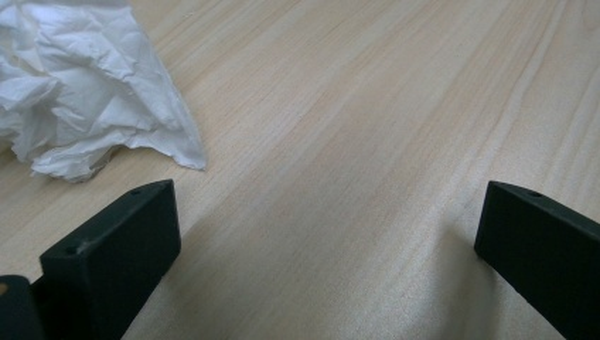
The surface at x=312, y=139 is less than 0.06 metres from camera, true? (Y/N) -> N
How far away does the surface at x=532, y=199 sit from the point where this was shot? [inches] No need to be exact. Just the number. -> 3
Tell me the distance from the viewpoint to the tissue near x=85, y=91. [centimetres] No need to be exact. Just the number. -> 9
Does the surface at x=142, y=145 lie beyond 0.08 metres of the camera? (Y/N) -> Y
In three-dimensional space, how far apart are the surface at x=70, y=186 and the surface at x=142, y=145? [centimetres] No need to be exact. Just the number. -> 3
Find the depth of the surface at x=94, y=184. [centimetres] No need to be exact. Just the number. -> 11
